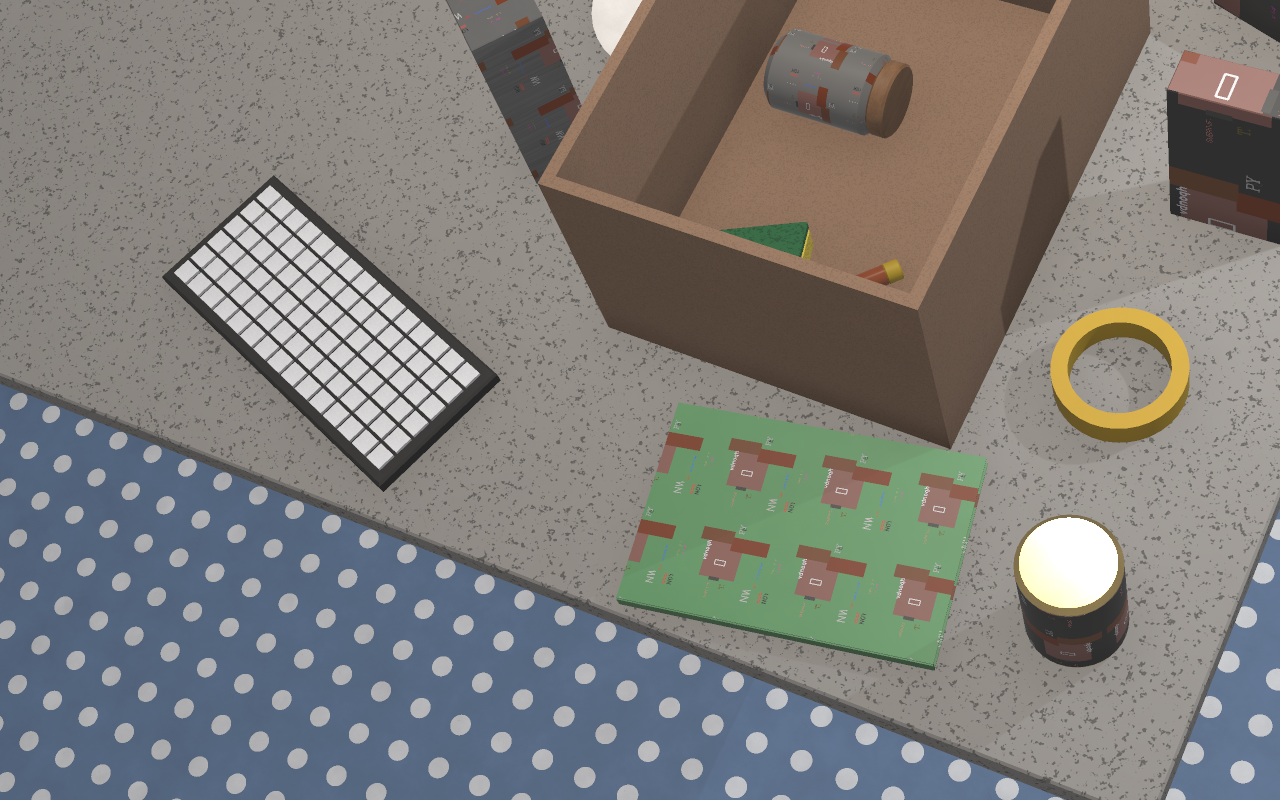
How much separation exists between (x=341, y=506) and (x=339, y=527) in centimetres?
92.8

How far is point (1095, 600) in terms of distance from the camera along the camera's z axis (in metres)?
1.507

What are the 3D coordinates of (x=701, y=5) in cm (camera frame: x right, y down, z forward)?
(4.8, -30.6, 174.9)

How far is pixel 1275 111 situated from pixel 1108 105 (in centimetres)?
22.6

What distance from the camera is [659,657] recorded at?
8.357 ft

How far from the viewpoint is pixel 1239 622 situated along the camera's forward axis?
7.927 ft

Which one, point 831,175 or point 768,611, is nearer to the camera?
point 768,611

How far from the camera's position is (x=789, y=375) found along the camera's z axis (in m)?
1.723

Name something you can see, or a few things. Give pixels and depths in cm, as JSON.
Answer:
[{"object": "jar", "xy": [838, 84], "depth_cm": 179.2}, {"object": "box", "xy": [521, 73], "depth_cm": 177.0}]

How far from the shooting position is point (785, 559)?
1679 millimetres

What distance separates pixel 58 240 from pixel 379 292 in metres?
0.324

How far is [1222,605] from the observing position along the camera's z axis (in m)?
1.600

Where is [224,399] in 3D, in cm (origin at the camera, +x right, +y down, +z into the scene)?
(-34.4, 0.0, 186.7)

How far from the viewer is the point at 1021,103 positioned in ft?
5.143

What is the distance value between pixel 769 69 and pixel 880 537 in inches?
15.87

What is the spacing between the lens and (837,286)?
153.7cm

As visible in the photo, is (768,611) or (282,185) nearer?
(768,611)
